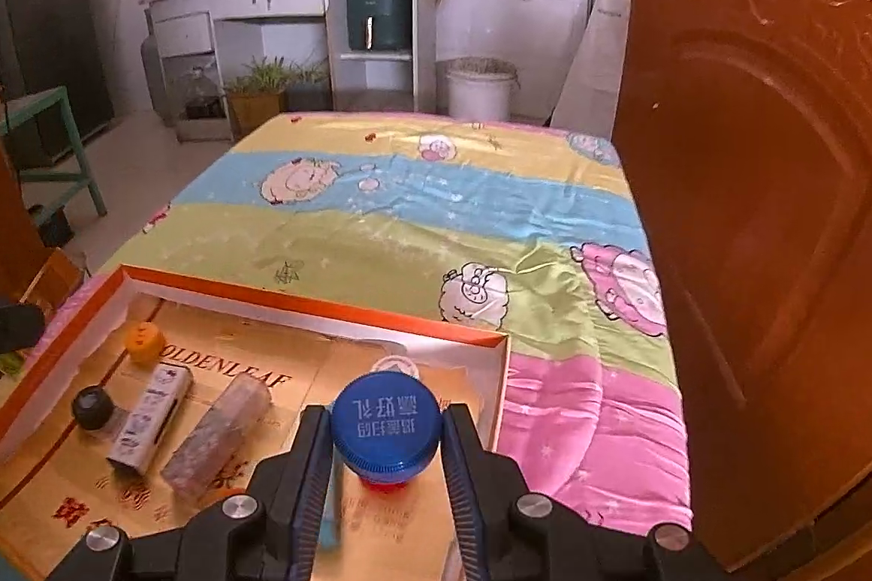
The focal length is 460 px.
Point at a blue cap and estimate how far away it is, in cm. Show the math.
Pixel: (387, 419)
Endpoints: (359, 377), (415, 474)
Size in the image = √((415 − 359)² + (474 − 377)²) = 112 px
True size ≈ 3.0 cm
Distance from the camera = focal length × true size / size in the image = 460 × 3.0 / 112 = 12.3 cm
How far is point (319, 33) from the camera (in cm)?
171.1
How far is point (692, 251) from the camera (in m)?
0.633
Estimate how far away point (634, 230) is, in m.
0.398
